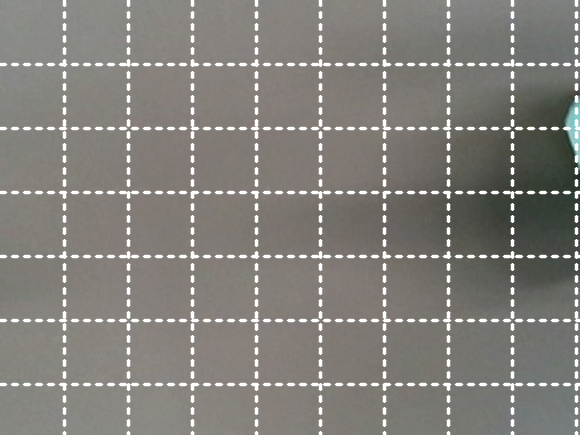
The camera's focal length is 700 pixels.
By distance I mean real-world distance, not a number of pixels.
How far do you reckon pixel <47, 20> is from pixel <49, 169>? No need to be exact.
9 cm

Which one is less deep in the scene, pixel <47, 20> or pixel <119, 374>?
pixel <47, 20>

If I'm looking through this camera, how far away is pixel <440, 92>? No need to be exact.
41 cm

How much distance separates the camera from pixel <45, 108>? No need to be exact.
40 cm

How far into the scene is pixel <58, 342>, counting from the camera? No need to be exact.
45 cm

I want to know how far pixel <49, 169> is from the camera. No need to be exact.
41 cm

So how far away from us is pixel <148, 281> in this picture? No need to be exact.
44 cm

